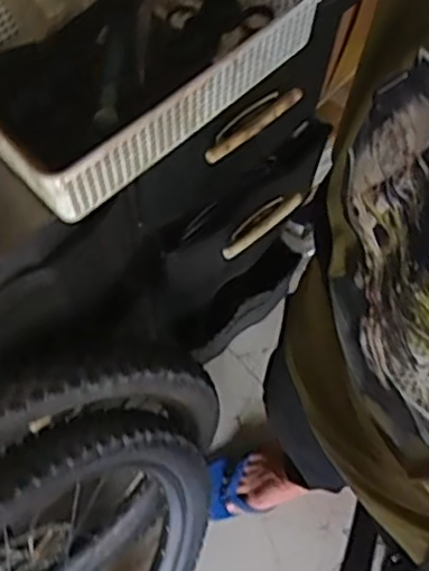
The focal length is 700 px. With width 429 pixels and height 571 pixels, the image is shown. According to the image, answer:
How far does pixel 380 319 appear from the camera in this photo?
0.406 metres

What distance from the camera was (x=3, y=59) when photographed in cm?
68.7

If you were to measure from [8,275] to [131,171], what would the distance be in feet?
0.522

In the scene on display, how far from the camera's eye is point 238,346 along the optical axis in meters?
1.468

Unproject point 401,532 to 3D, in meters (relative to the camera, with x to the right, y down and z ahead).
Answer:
(0.153, 0.205, 0.639)

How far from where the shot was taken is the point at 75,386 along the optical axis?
788 millimetres

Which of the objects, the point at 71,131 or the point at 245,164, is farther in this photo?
the point at 245,164

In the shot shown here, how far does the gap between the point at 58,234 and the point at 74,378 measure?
20.0cm

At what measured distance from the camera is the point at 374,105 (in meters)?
0.355

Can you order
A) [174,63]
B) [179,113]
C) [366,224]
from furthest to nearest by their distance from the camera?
[174,63]
[179,113]
[366,224]

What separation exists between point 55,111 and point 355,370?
1.226ft

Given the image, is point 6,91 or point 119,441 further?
point 119,441

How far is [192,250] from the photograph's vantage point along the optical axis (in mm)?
926

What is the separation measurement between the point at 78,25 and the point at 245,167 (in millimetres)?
326

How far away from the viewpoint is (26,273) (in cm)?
67.9

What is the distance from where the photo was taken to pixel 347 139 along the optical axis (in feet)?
1.280

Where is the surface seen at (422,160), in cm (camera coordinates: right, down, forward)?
(9.0, -5.6, 31.9)

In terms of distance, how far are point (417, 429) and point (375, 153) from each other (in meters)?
0.159

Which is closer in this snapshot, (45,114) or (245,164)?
(45,114)

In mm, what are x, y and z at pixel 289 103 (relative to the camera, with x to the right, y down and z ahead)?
(86, -215, 827)

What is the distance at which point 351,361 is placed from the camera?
1.524ft

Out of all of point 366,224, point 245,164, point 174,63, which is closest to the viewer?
point 366,224

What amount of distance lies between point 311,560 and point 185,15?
101.8 centimetres
